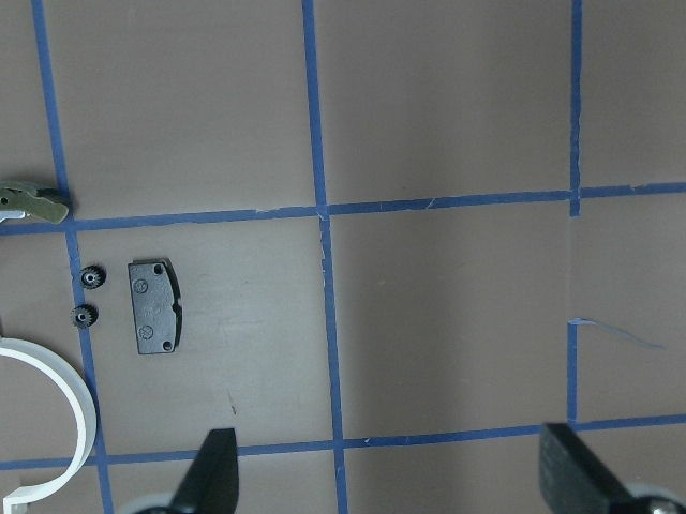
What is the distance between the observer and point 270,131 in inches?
18.18

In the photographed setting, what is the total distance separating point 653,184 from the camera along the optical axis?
47.8 cm

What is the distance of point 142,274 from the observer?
46.9 cm

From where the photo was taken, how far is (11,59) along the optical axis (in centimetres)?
44.6

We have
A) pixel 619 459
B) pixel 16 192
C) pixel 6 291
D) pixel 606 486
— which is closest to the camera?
pixel 606 486

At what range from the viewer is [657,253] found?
48.8cm

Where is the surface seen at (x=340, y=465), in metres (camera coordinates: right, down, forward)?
(-0.006, 0.213, 0.513)

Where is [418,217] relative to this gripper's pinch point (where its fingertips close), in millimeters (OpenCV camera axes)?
(57, -97, 317)

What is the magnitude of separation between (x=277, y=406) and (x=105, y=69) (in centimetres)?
35.8

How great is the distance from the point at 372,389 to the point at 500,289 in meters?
0.161

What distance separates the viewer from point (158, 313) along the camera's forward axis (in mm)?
474

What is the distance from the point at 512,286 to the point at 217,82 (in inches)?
13.42

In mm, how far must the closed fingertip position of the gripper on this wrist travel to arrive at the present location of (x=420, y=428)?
374

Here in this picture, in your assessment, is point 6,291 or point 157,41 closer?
point 157,41

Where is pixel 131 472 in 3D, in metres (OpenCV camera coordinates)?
(-0.220, 0.220, 0.509)

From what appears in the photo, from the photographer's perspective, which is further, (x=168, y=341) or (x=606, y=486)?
(x=168, y=341)

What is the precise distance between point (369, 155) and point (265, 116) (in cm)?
10.3

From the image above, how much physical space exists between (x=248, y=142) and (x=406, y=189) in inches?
6.10

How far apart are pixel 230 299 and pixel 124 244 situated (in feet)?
0.369

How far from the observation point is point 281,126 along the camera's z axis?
1.514ft

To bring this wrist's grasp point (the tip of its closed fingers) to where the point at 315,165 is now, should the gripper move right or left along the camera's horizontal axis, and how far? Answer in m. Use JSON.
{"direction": "left", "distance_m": 0.041}

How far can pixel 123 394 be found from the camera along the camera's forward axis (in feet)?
1.628

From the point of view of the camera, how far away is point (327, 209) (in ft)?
1.554

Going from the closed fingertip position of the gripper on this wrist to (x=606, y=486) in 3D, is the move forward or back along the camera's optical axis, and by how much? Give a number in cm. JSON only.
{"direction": "back", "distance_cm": 4.9}

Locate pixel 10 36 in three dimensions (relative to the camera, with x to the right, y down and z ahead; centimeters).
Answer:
(-30.1, -20.0, 44.3)

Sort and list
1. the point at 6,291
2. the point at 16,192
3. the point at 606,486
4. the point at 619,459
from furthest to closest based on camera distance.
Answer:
1. the point at 619,459
2. the point at 6,291
3. the point at 16,192
4. the point at 606,486

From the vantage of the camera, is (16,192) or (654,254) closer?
(16,192)
